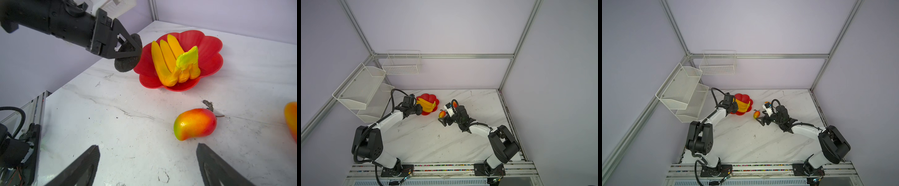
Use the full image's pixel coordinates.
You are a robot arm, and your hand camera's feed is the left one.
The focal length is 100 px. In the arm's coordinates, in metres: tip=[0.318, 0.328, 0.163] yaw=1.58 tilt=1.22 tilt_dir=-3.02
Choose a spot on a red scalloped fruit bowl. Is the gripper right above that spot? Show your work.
Red scalloped fruit bowl: pixel (209, 48)
Where the gripper would land: (167, 170)
Offset right in the image ~ 0.164 m
Offset up in the image ~ 0.260 m
Image right, in the arm's axes = (cos(yaw), sin(yaw)) = (cos(1.58), sin(1.58)) = (-0.009, 1.000)
Image up, in the arm's axes = (-sin(yaw), cos(yaw)) = (-1.000, -0.009)
Move = offset right * image right + offset up * image up = 0.164 * (-0.009, 1.000) + 0.260 * (-1.000, -0.009) = (-0.261, 0.162) m
Target = tip + move = (0.318, 0.328) + (-0.261, 0.162) = (0.057, 0.490) m
Distance to move = sqrt((-0.261)**2 + 0.162**2) = 0.307 m
Lined up (within 0.02 m)? 0.307 >= 0.02, so no
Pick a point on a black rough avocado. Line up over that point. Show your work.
Black rough avocado: pixel (125, 64)
Where the gripper would land: (167, 170)
Offset right in the image ~ -0.053 m
Offset up in the image ~ 0.172 m
Image right, in the arm's axes = (cos(yaw), sin(yaw)) = (cos(1.58), sin(1.58)) = (-0.009, 1.000)
Image up, in the arm's axes = (-sin(yaw), cos(yaw)) = (-1.000, -0.009)
Move = offset right * image right + offset up * image up = -0.053 * (-0.009, 1.000) + 0.172 * (-1.000, -0.009) = (-0.172, -0.055) m
Target = tip + move = (0.318, 0.328) + (-0.172, -0.055) = (0.146, 0.273) m
Distance to move = sqrt((-0.172)**2 + (-0.055)**2) = 0.181 m
Lined up before moving (within 0.02 m)? 0.181 >= 0.02, so no
